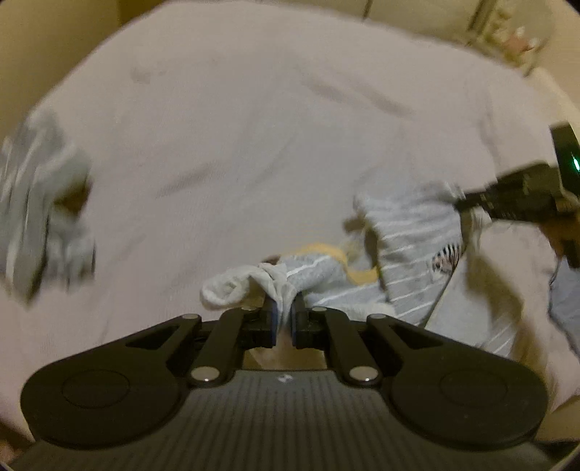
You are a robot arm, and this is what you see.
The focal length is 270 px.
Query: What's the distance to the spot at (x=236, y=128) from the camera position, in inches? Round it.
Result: 17 in
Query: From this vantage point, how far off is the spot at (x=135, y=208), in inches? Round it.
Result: 13 in
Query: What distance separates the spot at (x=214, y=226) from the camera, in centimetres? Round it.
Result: 34 cm
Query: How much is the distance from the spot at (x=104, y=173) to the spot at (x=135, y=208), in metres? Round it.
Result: 0.10 m
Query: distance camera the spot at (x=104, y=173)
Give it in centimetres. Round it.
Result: 36 cm
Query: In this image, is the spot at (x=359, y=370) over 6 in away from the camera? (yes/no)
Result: No
